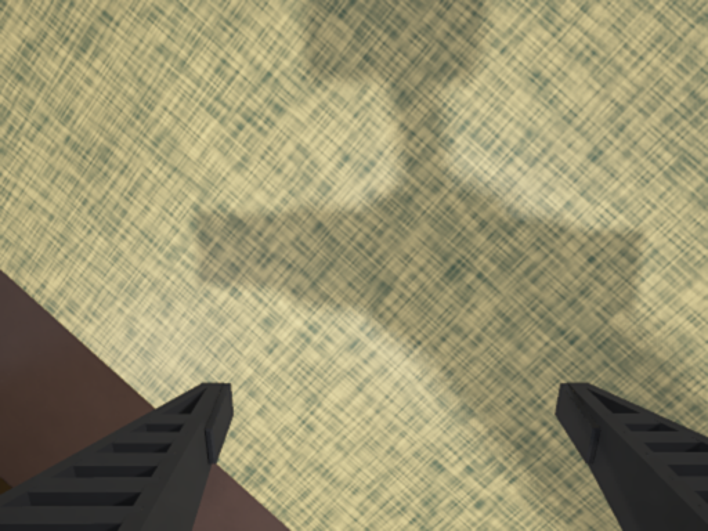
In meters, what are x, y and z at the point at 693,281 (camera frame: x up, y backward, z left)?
(-0.006, -0.179, -0.126)

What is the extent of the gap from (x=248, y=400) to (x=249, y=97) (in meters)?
0.13

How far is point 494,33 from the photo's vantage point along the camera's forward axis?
0.578 feet

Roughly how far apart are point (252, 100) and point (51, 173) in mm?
97

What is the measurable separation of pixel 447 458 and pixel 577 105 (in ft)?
0.49

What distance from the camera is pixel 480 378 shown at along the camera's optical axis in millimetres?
197

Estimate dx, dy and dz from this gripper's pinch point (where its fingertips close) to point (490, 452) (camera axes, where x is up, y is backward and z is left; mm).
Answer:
(-50, -100, -48)

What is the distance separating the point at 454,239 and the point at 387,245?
26mm

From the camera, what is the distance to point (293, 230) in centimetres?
19.9

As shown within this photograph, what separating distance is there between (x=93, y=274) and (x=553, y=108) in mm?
203

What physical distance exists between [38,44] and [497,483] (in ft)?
0.88

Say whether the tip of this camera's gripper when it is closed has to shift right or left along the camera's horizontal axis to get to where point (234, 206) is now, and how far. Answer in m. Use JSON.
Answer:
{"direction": "left", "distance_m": 0.059}

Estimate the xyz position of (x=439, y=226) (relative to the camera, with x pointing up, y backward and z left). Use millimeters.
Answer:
(15, -190, -33)

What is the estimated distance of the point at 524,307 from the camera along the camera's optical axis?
190 millimetres

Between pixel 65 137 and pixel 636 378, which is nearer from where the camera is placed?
pixel 636 378

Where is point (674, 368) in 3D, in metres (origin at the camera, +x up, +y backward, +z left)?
(-0.039, -0.185, -0.122)

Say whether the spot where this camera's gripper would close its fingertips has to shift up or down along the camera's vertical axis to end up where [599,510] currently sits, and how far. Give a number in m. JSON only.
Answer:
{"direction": "down", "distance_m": 0.073}

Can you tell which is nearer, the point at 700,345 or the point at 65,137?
the point at 700,345

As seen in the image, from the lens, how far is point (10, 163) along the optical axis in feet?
0.70

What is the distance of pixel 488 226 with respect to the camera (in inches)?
7.37

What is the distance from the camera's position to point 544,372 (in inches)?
7.59

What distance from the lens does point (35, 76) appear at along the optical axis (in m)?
0.21

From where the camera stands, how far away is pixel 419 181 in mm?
189

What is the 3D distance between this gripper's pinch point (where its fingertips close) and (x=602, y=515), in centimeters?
15.4
